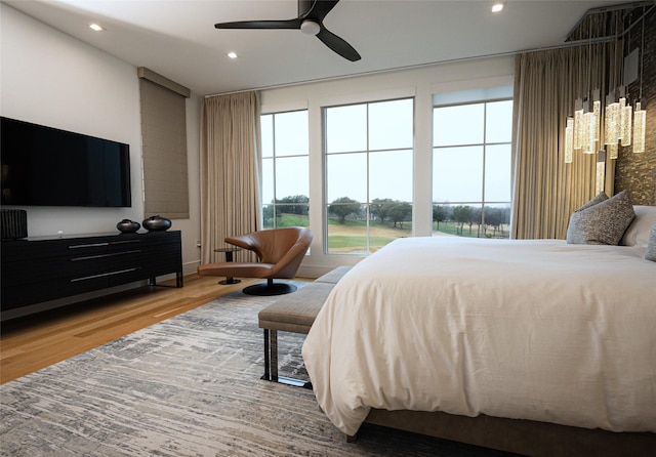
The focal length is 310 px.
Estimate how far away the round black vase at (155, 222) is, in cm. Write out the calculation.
Opposite edges: (142, 224), (172, 223)
True size ≈ 38.2 cm
Size in the image = √((172 - 142)² + (224 - 223)²) = 30 px
Depth = focal length · true size / size in the image = 310 · 38.2 / 30 = 394.7 cm
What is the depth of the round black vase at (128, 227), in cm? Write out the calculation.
Opposite edges: (116, 226), (140, 226)
True size ≈ 28.9 cm
Size in the image = 140 - 116 = 24 px
Depth = focal length · true size / size in the image = 310 · 28.9 / 24 = 373.3 cm
